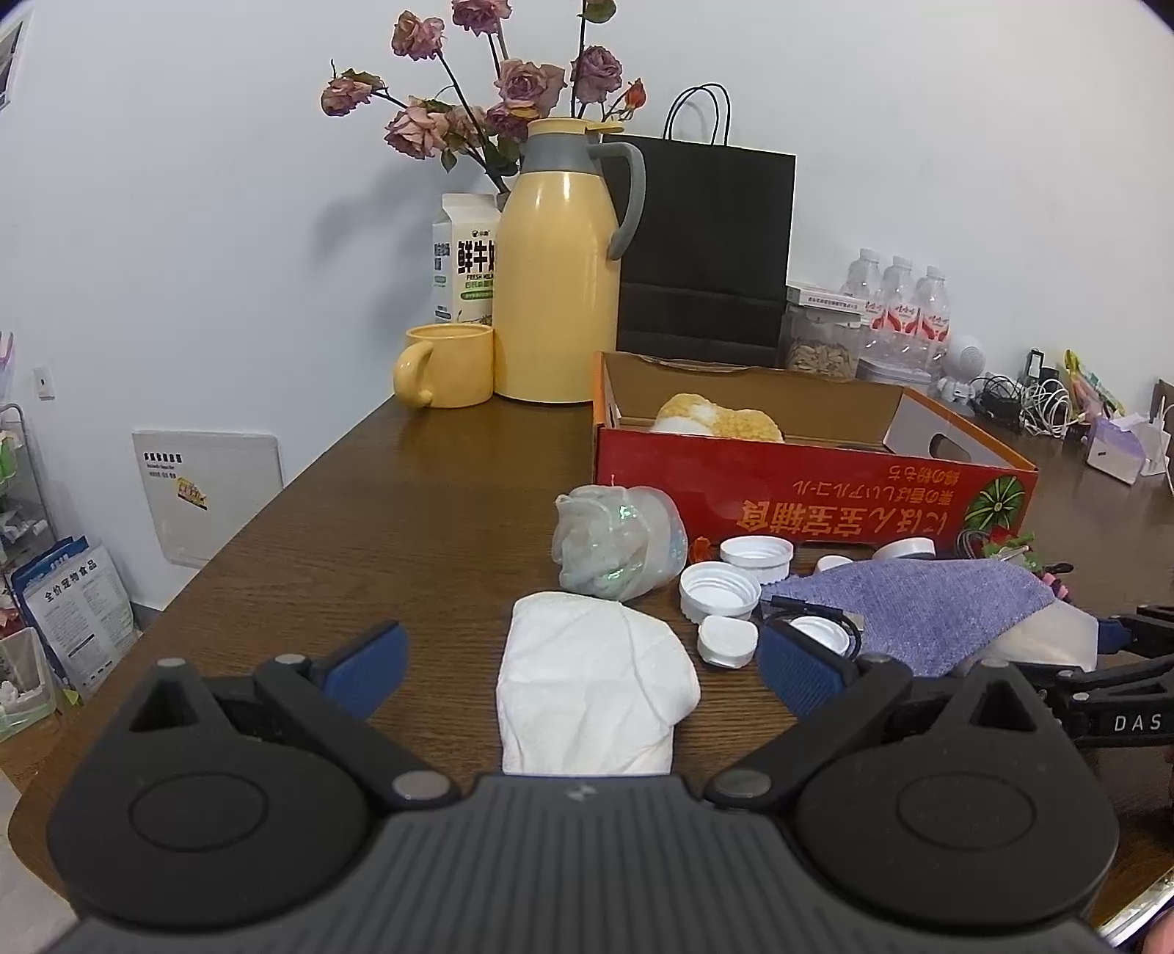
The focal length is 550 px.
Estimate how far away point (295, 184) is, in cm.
70.5
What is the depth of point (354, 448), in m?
0.445
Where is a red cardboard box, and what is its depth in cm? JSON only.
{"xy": [874, 465], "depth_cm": 29.6}
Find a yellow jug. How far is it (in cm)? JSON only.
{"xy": [560, 240], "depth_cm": 50.7}
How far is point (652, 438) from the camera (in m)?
0.294
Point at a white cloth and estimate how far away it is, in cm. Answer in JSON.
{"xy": [596, 680], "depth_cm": 20.8}
